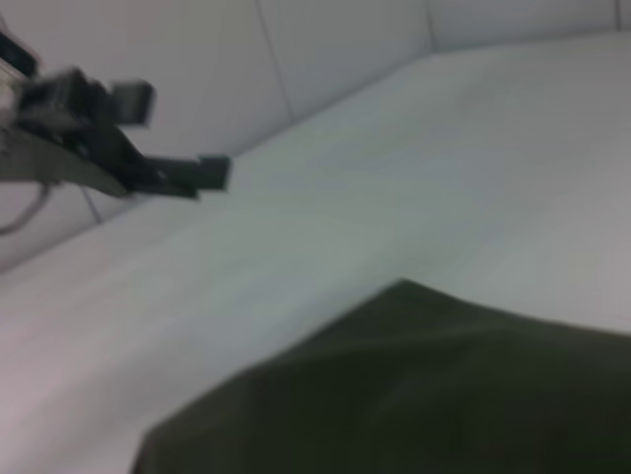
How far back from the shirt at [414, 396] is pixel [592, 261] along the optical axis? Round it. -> The gap is 8cm.
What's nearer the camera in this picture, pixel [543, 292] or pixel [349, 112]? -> That would be pixel [543, 292].
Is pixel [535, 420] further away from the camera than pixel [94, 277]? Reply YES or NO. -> NO.
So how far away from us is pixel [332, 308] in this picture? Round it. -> The camera is 47cm from pixel [332, 308].
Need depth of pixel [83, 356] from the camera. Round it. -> I'd estimate 53cm.
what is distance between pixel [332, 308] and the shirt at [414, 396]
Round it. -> Somewhere around 14cm.
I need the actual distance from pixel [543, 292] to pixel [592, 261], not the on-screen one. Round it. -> The distance is about 5cm.
